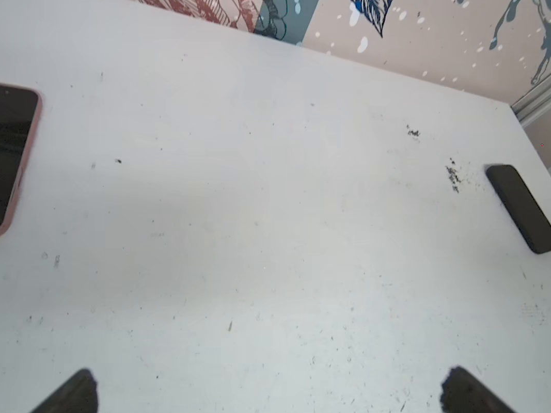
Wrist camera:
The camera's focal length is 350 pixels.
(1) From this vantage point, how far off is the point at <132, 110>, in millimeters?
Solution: I'd estimate 392 millimeters.
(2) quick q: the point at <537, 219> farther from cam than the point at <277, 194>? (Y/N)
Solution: Y
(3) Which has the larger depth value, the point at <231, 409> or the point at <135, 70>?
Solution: It would be the point at <135, 70>.
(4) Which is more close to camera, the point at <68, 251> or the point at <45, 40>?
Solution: It looks like the point at <68, 251> is nearer.
